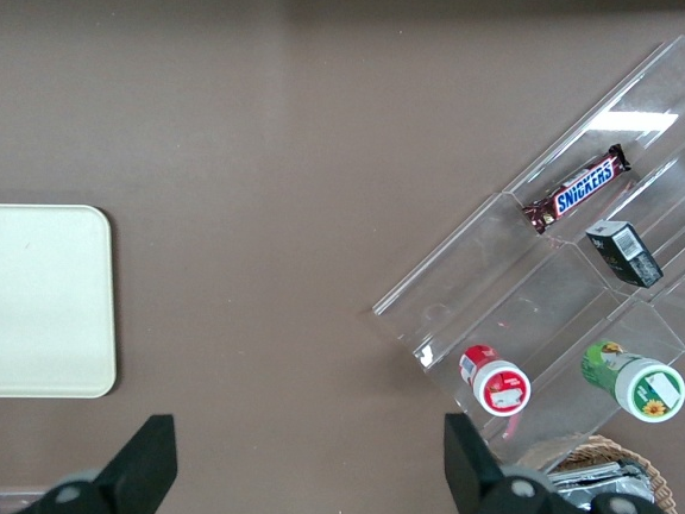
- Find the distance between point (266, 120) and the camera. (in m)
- 0.590 metres.
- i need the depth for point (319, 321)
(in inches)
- 24.1 inches.
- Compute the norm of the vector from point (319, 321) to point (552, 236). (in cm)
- 31.3 centimetres.
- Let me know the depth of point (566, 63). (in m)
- 0.587 metres.
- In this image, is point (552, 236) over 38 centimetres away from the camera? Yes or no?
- Yes.
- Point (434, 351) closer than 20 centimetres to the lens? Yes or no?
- No.
